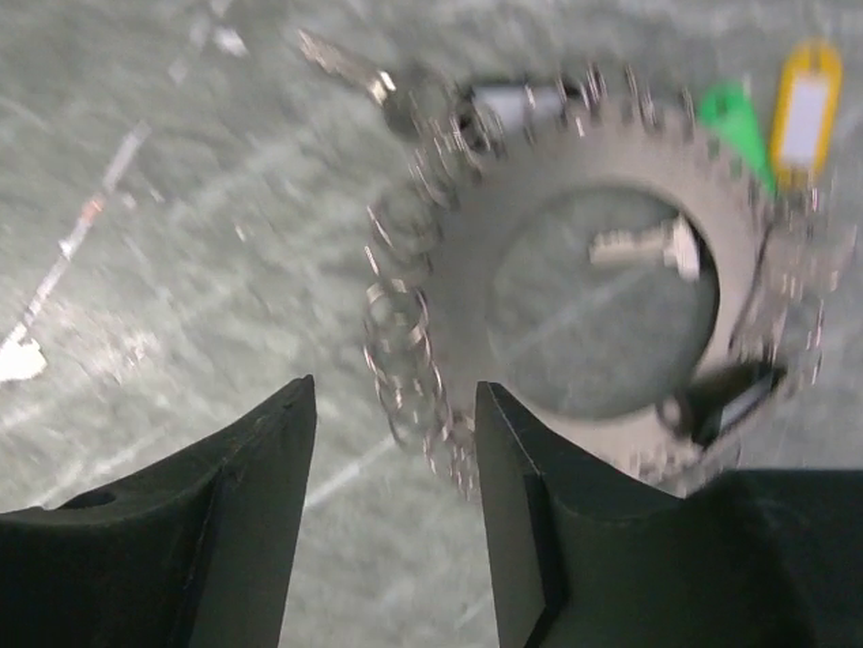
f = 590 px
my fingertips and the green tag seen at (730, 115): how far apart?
15.9 cm
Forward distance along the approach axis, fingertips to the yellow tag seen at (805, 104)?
11.2 cm
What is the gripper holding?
Nothing
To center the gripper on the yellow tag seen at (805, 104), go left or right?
right
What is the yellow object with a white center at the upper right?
A key tag
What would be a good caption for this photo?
A gripper hovers over a ring of metal loops with keys and colorful tags on a worn green-gray surface.
